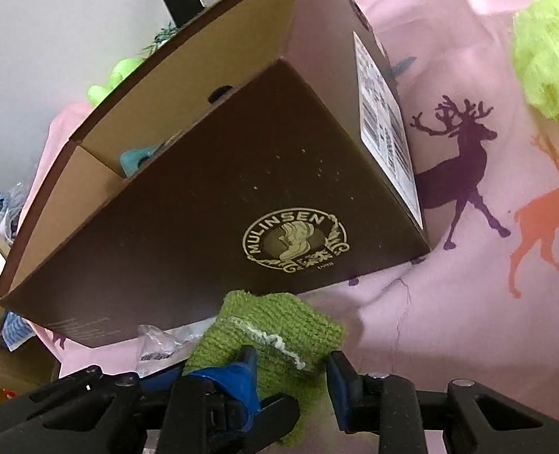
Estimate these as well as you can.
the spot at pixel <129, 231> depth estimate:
147 millimeters
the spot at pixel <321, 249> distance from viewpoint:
157 millimeters
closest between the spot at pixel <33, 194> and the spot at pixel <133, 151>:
the spot at pixel <133, 151>
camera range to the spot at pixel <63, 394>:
148 millimeters
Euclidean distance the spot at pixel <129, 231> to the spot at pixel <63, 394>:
86 millimeters
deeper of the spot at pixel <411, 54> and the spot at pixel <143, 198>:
the spot at pixel <411, 54>
